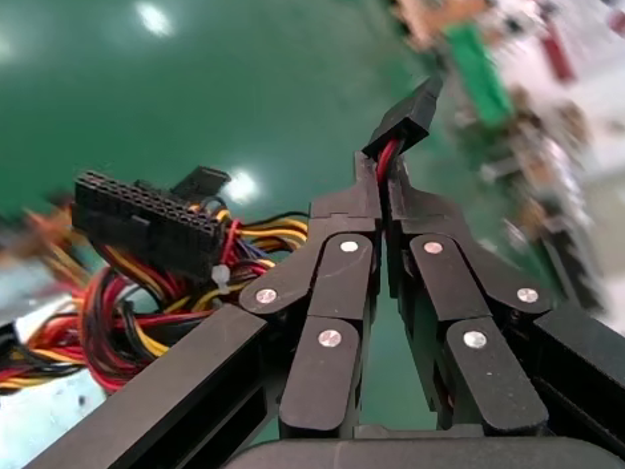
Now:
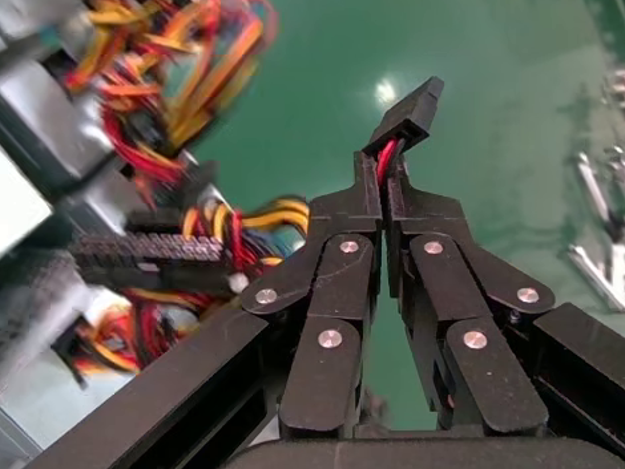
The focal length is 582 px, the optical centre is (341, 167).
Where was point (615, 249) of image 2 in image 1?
out of view
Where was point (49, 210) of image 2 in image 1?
out of view
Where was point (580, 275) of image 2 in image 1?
out of view
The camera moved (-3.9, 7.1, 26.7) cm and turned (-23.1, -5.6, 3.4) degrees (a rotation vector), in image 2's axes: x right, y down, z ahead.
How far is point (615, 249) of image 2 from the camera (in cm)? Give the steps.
Match in image 1: out of view, so can't triangulate
Depth by eye ≈ 443.3 cm
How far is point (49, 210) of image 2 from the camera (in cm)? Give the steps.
Match in image 1: out of view, so can't triangulate
Depth by eye ≈ 31.6 cm
